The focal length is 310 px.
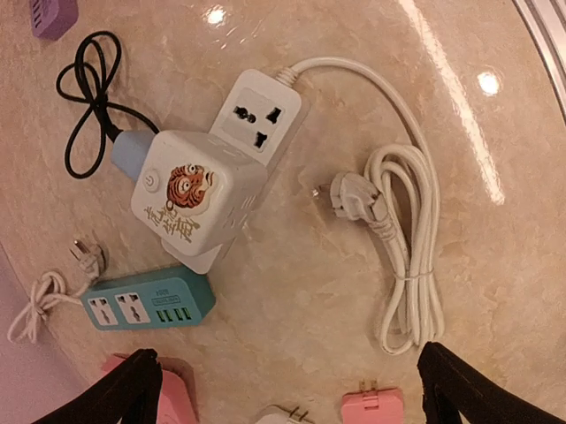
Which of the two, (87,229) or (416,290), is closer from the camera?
(416,290)

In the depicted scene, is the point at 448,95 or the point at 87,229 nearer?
the point at 448,95

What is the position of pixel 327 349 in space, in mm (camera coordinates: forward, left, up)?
(276, -41, -130)

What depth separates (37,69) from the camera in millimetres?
262

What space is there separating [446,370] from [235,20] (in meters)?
0.256

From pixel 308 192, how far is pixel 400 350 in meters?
0.154

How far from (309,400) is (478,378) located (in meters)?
0.287

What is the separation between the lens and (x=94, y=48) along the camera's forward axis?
242mm

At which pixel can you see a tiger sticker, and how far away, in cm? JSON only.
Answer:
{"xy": [190, 208], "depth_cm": 15.8}

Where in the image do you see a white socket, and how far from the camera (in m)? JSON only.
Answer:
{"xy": [257, 116], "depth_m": 0.201}

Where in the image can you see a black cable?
(101, 105)

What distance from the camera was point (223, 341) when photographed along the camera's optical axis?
11.75 inches

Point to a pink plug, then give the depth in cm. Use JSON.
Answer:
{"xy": [376, 409], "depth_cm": 26.9}

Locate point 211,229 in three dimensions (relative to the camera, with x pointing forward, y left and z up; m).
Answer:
(0.160, 0.038, -0.009)

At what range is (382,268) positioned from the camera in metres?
0.244

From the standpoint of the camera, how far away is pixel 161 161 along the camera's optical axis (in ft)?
0.524

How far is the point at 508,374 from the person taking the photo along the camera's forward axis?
247 millimetres

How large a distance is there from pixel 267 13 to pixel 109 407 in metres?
0.254

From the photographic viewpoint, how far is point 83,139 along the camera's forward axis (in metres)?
0.270

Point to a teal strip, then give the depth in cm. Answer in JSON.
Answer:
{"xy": [146, 305], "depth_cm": 26.8}

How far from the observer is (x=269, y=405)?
314 millimetres

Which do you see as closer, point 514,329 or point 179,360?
point 514,329

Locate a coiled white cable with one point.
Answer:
[411, 239]
